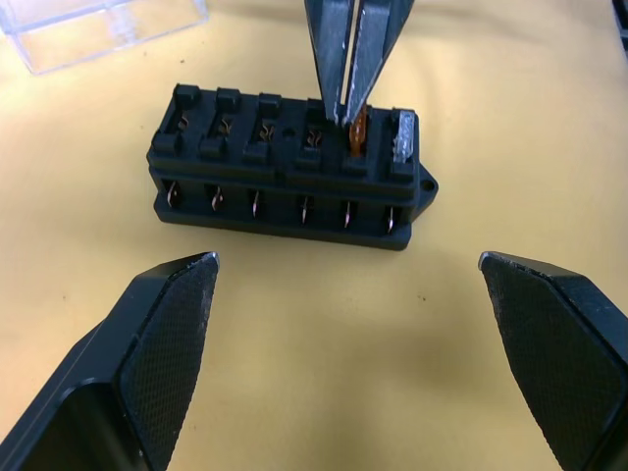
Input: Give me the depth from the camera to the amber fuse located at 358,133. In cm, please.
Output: Estimated at 12 cm.
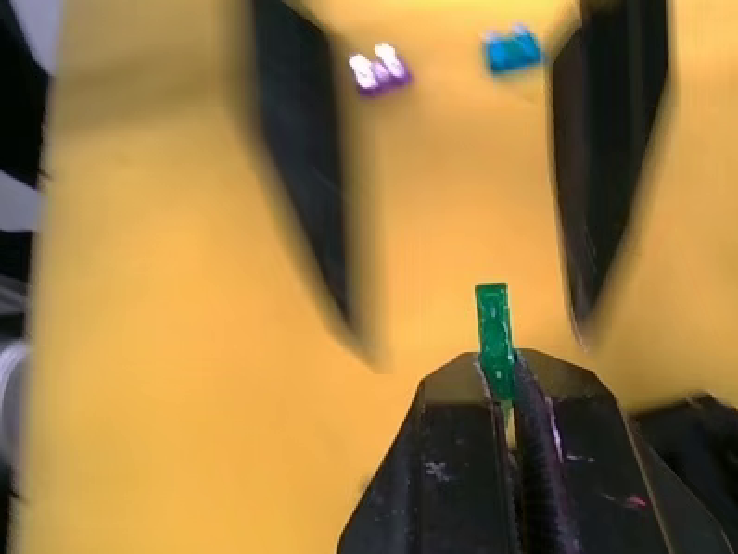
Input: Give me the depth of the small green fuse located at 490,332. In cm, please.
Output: Estimated at 10 cm.
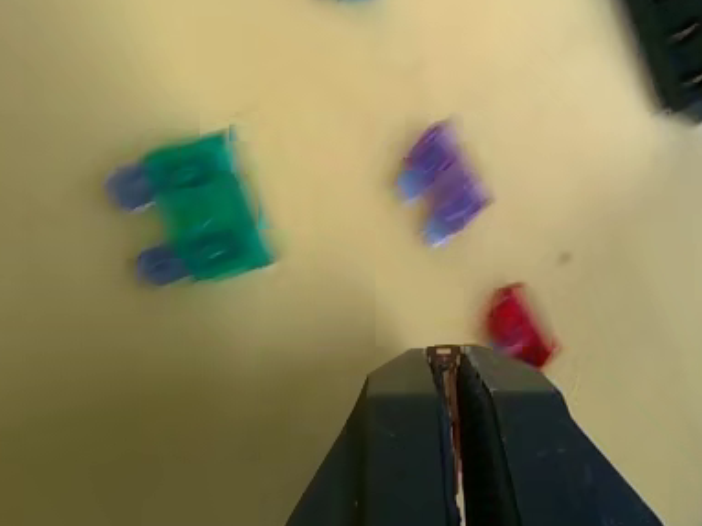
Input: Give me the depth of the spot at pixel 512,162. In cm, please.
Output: Estimated at 16 cm.
